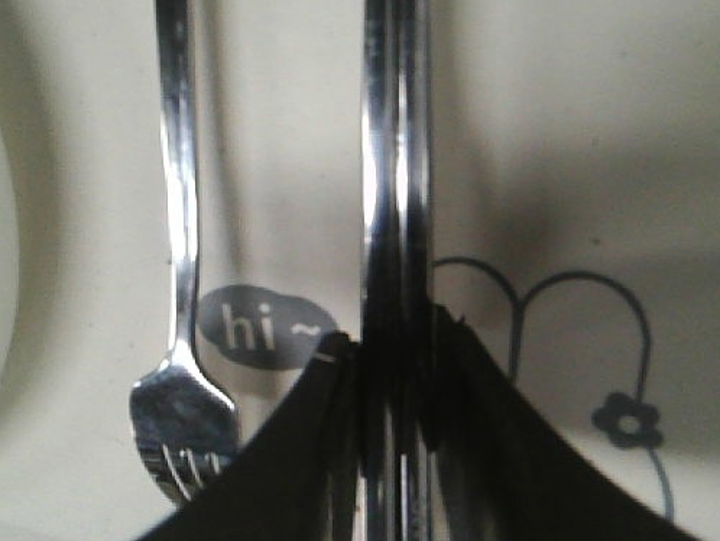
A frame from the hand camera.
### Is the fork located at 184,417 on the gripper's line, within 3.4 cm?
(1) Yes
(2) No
(2)

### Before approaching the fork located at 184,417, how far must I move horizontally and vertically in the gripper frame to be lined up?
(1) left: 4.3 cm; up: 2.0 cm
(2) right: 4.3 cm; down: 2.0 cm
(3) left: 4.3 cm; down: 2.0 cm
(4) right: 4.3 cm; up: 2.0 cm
(3)

